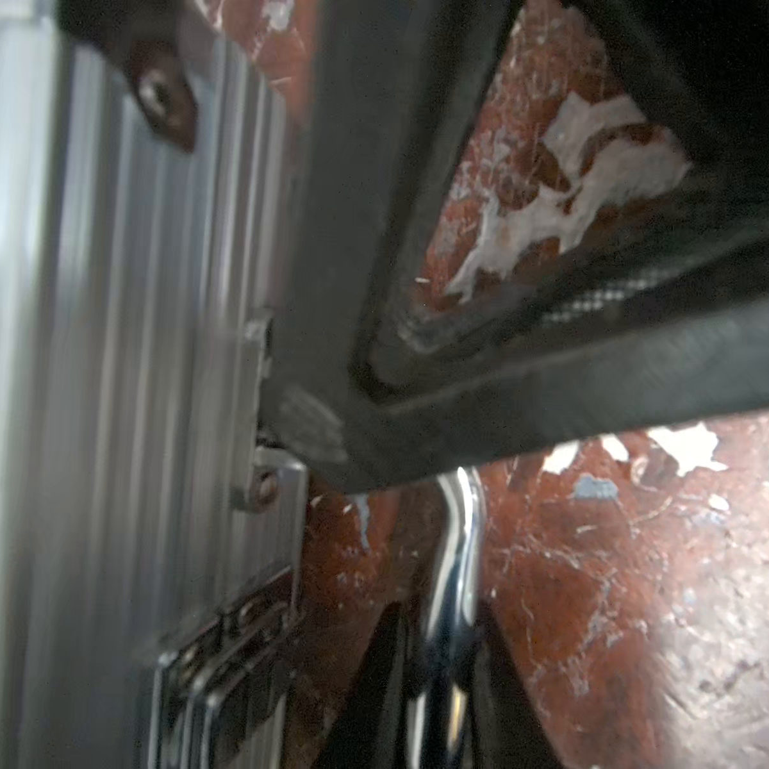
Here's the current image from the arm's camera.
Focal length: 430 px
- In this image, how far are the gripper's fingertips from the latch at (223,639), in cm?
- about 4.3 centimetres
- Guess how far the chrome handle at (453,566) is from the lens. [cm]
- about 8.3 centimetres
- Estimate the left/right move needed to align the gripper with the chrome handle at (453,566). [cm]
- right: 0.3 centimetres
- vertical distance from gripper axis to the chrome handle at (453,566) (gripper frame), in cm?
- up: 2.1 centimetres
